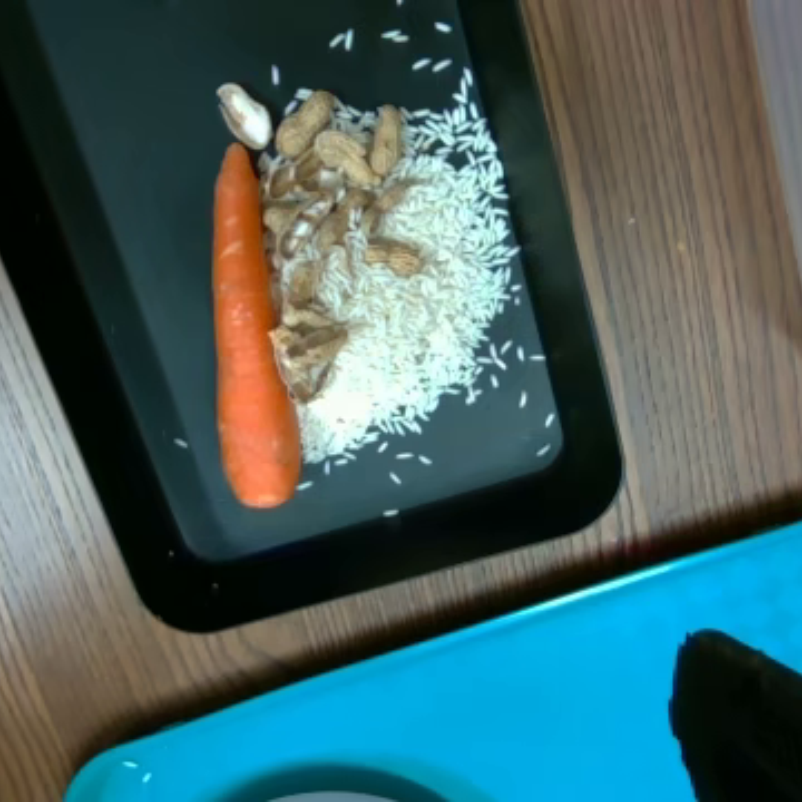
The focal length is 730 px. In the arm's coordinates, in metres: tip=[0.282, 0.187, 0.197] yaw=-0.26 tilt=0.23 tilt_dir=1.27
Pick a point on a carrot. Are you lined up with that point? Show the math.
Carrot: at (257, 424)
Where the gripper would land: (326, 387)
Offset right in the image ≈ -0.025 m
Offset up in the image ≈ -0.014 m
Image right, in the arm's axes = (cos(yaw), sin(yaw)) = (cos(-0.26), sin(-0.26)) = (0.966, -0.257)
Image up, in the arm's axes = (-sin(yaw), cos(yaw)) = (0.257, 0.966)
Move = offset right × image right + offset up × image up = -0.025 × (0.966, -0.257) + (-0.014) × (0.257, 0.966) = (-0.028, -0.007) m
Goal = tip + move = (0.282, 0.187) + (-0.028, -0.007) = (0.254, 0.180) m
Length of the move = √((-0.028)² + (-0.007)²) = 0.029 m
Lined up (within 0.02 m)? 0.029 ≥ 0.02, so no
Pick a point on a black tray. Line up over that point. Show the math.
Black tray: at (103, 248)
Where the gripper would land: (326, 387)
Offset right in the image ≈ -0.087 m
Offset up in the image ≈ 0.049 m
Image right, in the arm's axes = (cos(yaw), sin(yaw)) = (cos(-0.26), sin(-0.26)) = (0.966, -0.257)
Image up, in the arm's axes = (-sin(yaw), cos(yaw)) = (0.257, 0.966)
Move = offset right × image right + offset up × image up = -0.087 × (0.966, -0.257) + 0.049 × (0.257, 0.966) = (-0.071, 0.070) m
Goal = tip + move = (0.282, 0.187) + (-0.071, 0.070) = (0.211, 0.257) m
Length of the move = √((-0.071)² + 0.070²) = 0.100 m
Lined up to begin with (within 0.02 m)? 0.100 ≥ 0.02, so no
